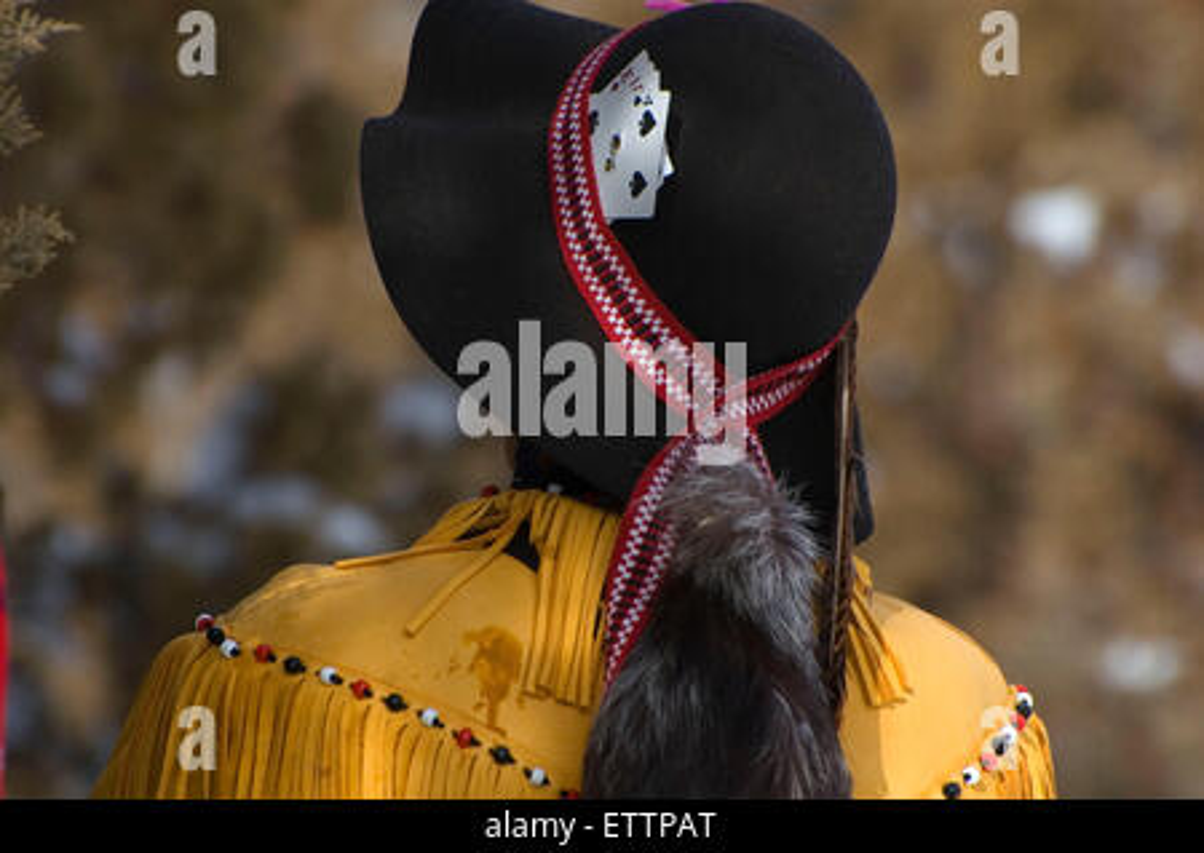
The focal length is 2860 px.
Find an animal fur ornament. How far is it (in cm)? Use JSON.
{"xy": [726, 659], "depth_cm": 148.3}
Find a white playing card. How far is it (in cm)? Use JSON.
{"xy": [630, 140], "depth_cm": 154.5}
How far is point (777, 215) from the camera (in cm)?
152.9
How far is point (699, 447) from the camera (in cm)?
154.6
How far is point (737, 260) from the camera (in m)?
1.534
